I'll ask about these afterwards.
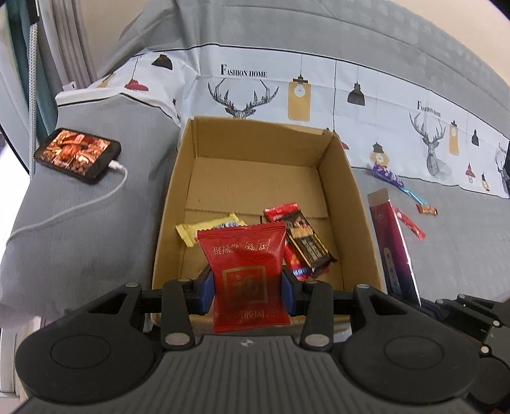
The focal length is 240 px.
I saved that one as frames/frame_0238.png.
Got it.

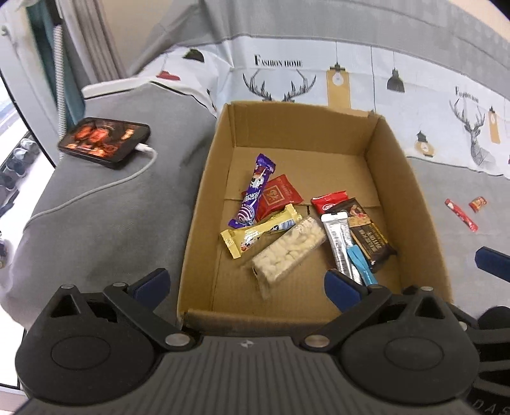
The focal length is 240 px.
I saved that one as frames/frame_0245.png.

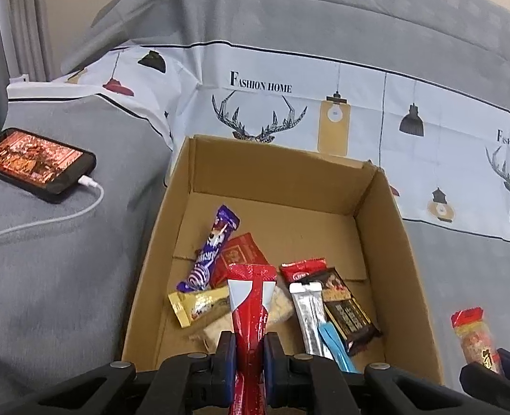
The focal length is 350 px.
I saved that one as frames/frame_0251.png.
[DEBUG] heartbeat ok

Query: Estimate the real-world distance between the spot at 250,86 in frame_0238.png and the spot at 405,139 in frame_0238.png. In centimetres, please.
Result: 49 centimetres
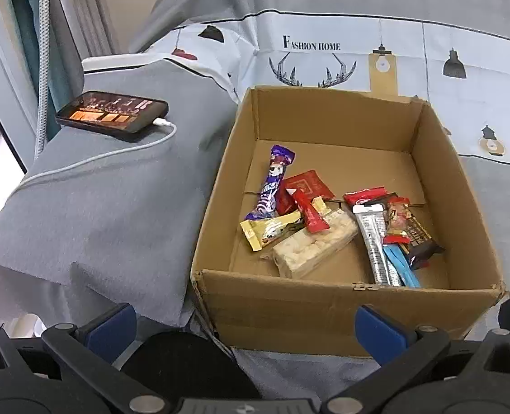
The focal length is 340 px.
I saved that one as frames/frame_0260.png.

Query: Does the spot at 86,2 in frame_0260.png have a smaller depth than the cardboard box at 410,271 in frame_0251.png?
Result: No
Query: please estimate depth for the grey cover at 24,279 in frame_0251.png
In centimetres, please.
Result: 26 centimetres
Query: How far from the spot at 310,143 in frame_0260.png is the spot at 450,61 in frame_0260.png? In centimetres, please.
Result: 39 centimetres
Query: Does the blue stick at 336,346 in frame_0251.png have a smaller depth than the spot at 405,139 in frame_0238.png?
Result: Yes
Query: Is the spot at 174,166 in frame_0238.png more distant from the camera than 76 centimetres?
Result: No
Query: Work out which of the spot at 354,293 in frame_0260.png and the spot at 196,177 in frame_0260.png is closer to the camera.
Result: The spot at 354,293 in frame_0260.png
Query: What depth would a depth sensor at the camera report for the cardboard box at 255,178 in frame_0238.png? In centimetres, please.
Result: 47 centimetres
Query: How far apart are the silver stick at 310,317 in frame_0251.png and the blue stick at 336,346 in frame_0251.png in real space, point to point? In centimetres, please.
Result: 4 centimetres
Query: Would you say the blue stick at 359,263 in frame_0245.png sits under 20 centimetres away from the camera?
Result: No
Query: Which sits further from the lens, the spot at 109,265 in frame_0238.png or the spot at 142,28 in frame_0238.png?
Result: The spot at 142,28 in frame_0238.png
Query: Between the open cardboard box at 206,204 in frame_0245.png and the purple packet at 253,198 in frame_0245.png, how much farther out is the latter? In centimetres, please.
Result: 6 centimetres
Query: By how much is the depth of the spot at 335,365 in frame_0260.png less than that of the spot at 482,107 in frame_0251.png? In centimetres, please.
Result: 33 centimetres
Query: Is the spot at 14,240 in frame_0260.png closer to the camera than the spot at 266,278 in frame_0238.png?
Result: No
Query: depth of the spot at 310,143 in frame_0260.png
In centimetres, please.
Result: 56 centimetres
